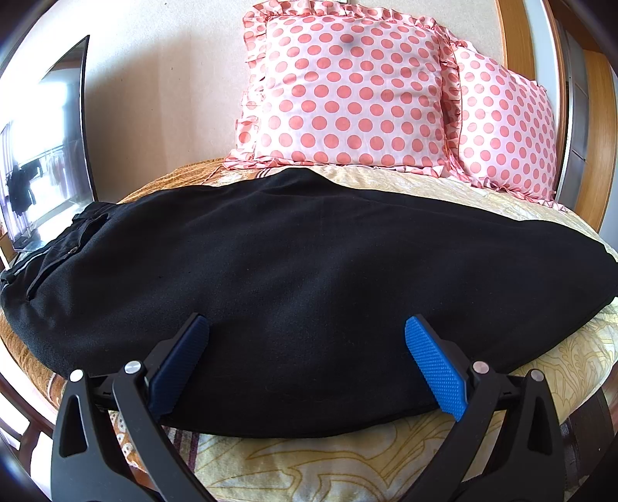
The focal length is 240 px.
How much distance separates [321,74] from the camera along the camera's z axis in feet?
1.22

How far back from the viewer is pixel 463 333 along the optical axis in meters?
0.10

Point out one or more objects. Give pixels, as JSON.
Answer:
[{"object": "TV screen", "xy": [46, 146]}]

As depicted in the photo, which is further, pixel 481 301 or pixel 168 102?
pixel 168 102

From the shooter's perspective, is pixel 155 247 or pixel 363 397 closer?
pixel 363 397

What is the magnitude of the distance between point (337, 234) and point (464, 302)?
101mm

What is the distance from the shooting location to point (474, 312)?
112 millimetres

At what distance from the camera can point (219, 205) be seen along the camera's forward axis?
21.4 cm

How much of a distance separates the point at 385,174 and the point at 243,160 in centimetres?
29.3

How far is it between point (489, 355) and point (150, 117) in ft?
2.69

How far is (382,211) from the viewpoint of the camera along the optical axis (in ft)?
0.67

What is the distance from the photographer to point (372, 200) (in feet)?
0.74

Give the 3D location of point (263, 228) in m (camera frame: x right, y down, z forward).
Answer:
(-0.034, -0.018, 0.178)

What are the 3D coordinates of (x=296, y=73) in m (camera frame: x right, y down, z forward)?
(-0.024, -0.355, 0.375)

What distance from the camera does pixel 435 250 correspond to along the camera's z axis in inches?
6.26

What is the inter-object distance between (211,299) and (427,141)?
0.49 meters

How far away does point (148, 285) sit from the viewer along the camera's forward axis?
0.13 m

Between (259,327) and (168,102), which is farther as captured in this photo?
(168,102)
